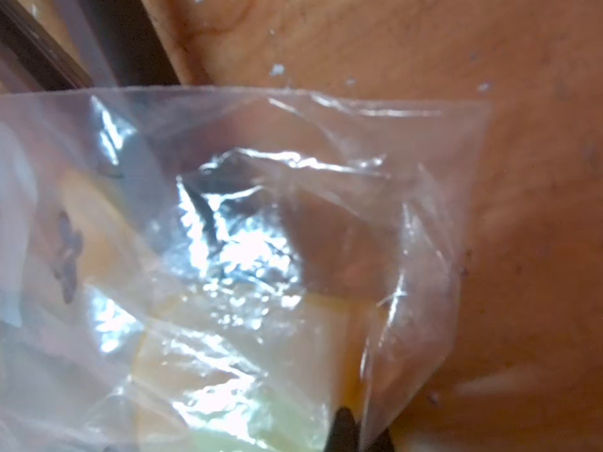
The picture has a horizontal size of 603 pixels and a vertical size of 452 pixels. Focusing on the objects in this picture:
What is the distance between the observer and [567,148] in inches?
2.55

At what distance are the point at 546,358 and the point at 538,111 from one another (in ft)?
0.140

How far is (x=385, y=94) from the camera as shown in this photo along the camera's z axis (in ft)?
0.268

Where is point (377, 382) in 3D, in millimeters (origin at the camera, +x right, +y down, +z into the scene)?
(18, 33, 98)

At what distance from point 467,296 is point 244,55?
70mm

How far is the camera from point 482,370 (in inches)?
3.34

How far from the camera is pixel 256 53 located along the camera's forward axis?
9.7 centimetres

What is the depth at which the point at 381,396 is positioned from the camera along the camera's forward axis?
0.097m

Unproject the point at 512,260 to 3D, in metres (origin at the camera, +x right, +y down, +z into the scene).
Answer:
(0.039, 0.006, 0.075)

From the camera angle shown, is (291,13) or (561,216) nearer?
(561,216)

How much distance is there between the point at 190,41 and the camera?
107 mm

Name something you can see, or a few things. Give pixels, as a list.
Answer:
- resealable bag (171, 275)

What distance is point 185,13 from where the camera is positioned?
106 mm

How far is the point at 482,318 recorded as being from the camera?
0.268 ft

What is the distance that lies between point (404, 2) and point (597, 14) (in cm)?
3.2
